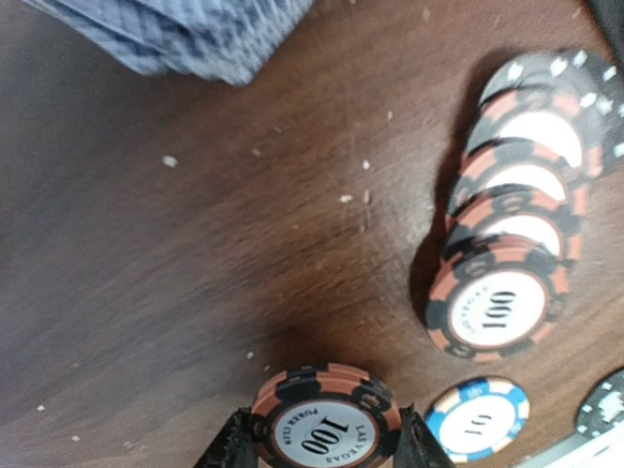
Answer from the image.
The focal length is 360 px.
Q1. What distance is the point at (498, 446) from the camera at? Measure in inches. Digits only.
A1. 4.3

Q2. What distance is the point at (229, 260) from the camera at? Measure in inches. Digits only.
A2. 3.9

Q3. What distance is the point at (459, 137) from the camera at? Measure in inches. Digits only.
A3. 3.4

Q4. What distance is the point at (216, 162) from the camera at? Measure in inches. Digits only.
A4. 3.6

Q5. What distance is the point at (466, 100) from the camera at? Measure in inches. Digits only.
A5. 3.2

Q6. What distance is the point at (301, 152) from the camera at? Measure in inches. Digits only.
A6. 3.5

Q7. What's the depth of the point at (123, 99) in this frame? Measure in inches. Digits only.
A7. 3.5

